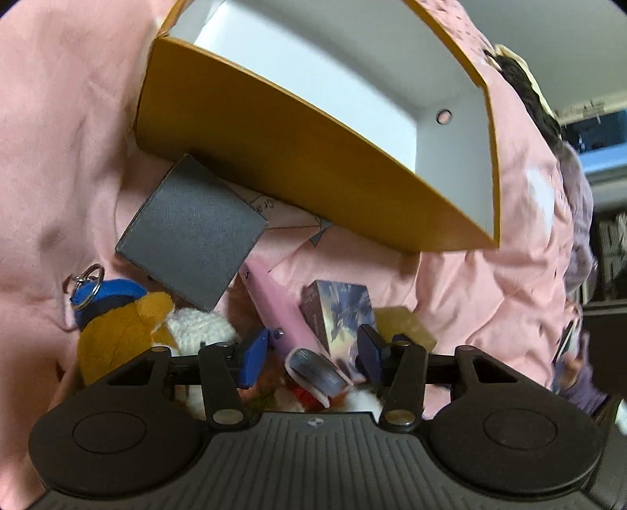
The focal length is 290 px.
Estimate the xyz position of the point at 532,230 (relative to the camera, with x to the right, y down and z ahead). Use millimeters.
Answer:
(266, -41, 283)

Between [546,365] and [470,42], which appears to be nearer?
[546,365]

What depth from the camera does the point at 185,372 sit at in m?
0.083

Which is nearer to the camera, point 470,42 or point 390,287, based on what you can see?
point 390,287

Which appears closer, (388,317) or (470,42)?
(388,317)

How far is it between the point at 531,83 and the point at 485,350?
93.9 cm

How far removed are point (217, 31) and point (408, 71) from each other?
0.206 meters

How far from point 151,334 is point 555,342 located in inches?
17.16

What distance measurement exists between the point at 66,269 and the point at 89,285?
2.4cm

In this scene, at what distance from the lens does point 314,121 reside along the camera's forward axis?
11.3cm

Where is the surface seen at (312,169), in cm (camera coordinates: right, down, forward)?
(-0.1, -5.3, 15.9)

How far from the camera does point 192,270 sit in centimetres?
16.0

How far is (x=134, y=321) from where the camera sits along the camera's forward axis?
0.108 metres

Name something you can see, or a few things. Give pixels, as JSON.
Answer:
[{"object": "pink wallet", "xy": [284, 314]}]

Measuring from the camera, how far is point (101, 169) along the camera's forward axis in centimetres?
12.3

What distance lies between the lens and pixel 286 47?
223 millimetres

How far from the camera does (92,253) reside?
135 mm

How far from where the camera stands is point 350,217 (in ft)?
0.754
